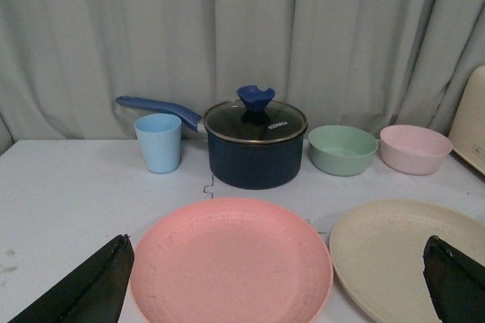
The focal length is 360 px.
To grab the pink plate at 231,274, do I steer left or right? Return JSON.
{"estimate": "left"}

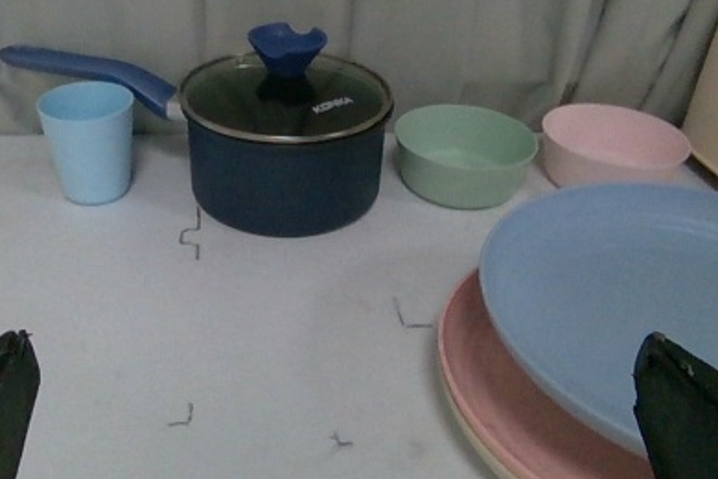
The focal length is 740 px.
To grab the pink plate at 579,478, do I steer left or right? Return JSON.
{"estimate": "right"}

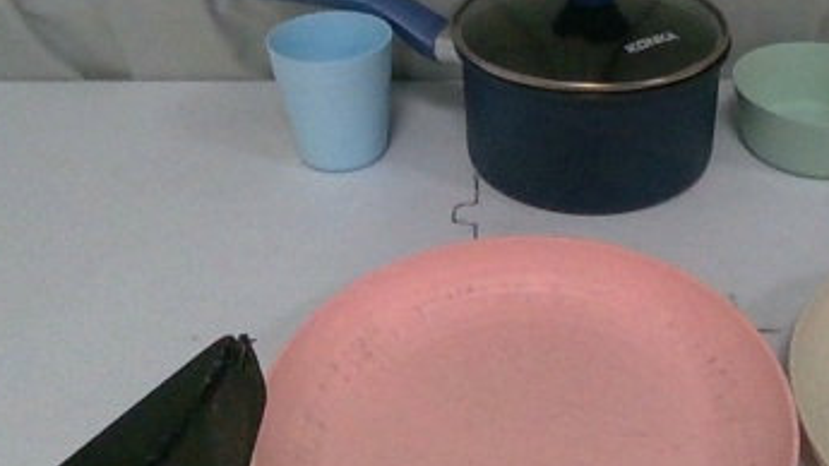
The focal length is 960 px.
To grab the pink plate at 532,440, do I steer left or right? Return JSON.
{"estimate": "left"}

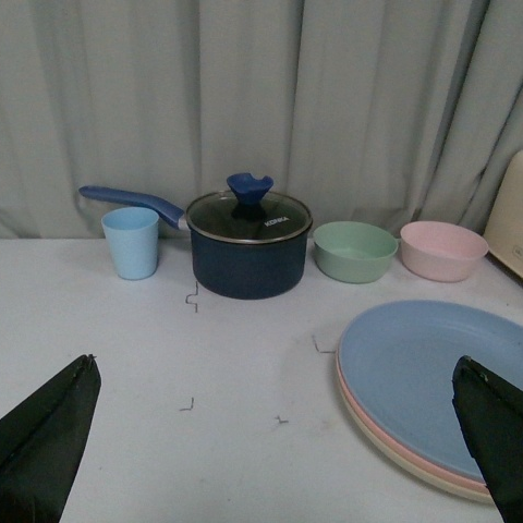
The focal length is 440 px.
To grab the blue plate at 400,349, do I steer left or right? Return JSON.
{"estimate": "right"}

